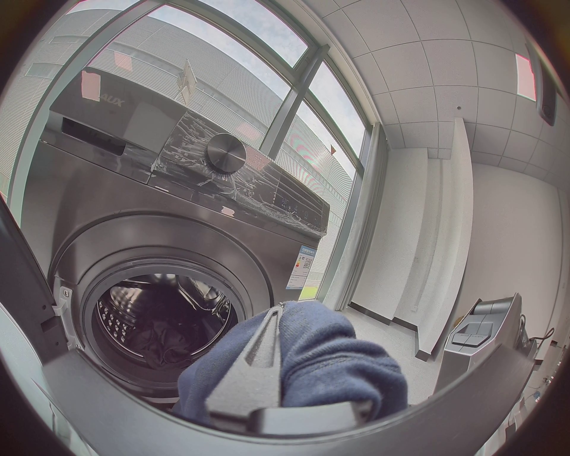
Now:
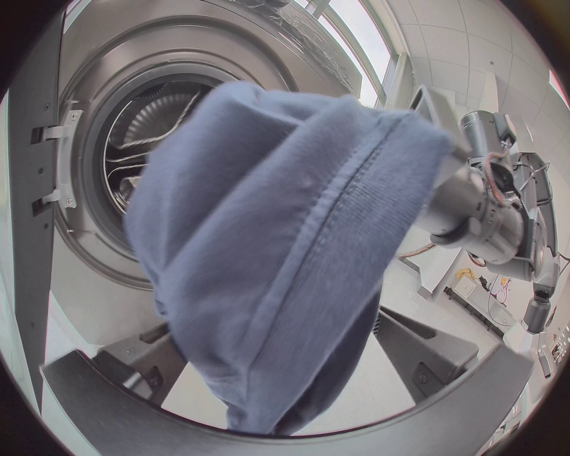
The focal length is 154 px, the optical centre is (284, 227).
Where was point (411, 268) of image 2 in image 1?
[409, 329]
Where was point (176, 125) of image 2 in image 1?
hidden
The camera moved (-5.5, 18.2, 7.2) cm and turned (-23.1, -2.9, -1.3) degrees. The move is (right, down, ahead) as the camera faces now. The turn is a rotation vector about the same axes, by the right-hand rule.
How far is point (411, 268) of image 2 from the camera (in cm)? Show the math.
In image 1: (409, 329)
Lens distortion: too large to triangulate
Depth by eye ≈ 190.4 cm
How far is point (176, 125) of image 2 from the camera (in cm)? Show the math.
In image 1: hidden, so can't triangulate
Depth by eye ≈ 32.4 cm
